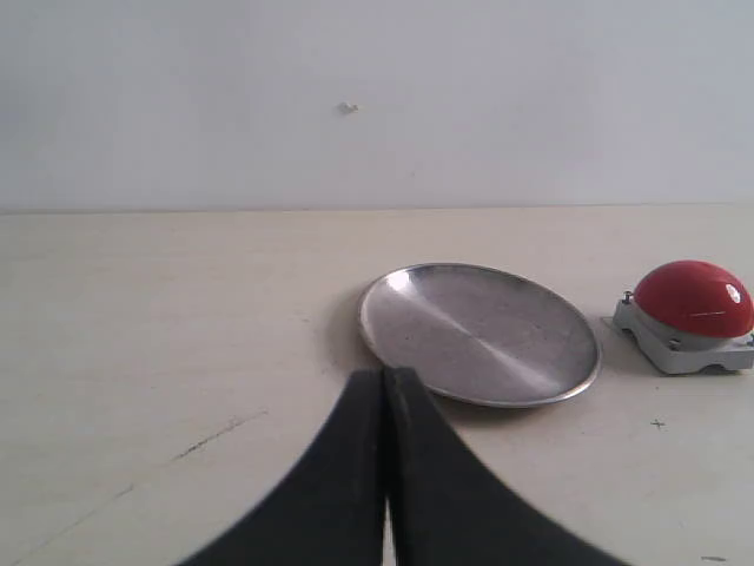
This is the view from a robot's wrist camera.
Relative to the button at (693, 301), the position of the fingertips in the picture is lower.
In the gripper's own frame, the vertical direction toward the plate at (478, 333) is down.
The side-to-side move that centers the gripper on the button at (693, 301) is 24.9 cm to the right.
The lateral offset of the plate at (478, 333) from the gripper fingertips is 8.6 cm to the right.
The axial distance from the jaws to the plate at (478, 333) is 33.6 cm.
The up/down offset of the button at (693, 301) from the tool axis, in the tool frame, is 12.3 cm down.
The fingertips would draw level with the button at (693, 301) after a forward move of 31.9 cm.
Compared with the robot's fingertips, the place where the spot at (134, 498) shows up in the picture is lower.
